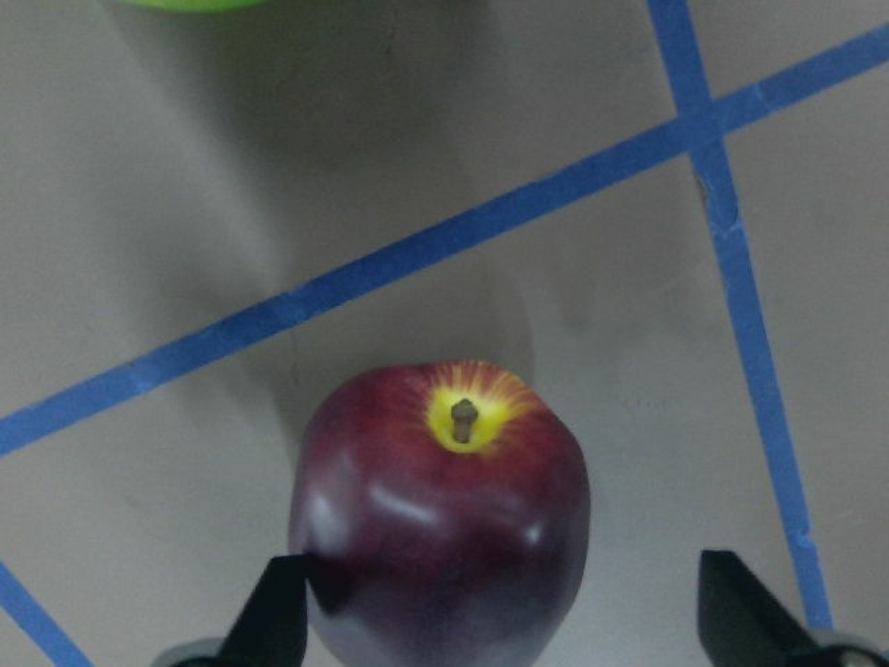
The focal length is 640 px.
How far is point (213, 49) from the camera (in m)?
0.149
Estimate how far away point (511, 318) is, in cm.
18.4
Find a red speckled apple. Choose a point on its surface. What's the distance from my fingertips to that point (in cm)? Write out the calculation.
Where the fingertips would meet: pixel (498, 567), depth ≈ 16.0 cm
Red speckled apple: pixel (439, 513), depth ≈ 13.7 cm
Ahead = object depth − fingertip depth = 13.7 − 16.0 = -2.3 cm
Right of the fingertips ≈ -1.4 cm
Down from the fingertips ≈ -2.0 cm
Distance = √(ahead² + right² + down²) = √((-2.3)² + (-1.4)² + (-2.0)²) = 3.4 cm
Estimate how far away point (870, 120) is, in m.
0.179
